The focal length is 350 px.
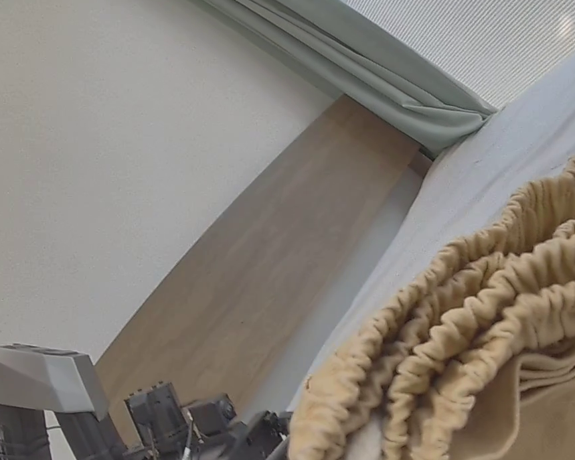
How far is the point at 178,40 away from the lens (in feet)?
4.47

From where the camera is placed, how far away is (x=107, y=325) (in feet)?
3.03

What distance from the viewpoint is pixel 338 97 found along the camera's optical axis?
1378 millimetres

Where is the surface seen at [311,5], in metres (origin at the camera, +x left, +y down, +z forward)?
(-0.061, -0.814, 1.147)

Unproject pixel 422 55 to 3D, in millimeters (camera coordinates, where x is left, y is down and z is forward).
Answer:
(-445, -612, 1078)

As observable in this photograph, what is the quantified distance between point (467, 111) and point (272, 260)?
2.807 feet

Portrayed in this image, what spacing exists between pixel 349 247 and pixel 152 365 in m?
0.70

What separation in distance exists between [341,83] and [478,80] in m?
0.51

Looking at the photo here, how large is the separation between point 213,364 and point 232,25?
135.6cm

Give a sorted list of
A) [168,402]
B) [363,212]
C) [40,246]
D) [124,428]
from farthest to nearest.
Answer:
[363,212]
[40,246]
[124,428]
[168,402]

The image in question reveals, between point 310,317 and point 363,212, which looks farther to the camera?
point 363,212

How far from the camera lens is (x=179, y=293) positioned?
98.2cm

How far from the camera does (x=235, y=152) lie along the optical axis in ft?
4.02

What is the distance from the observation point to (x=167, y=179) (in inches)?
44.68

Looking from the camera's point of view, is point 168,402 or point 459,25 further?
point 459,25

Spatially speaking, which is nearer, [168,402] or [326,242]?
[168,402]

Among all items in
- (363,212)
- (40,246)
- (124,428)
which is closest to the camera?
(124,428)

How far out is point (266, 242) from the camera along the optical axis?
1.08 metres

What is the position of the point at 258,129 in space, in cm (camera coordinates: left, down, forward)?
(11.1, -37.0, 128.3)

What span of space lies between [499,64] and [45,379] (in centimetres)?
139.6

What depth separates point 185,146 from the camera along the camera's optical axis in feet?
3.92

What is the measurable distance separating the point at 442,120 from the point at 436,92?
4.11 inches

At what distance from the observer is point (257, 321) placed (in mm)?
983
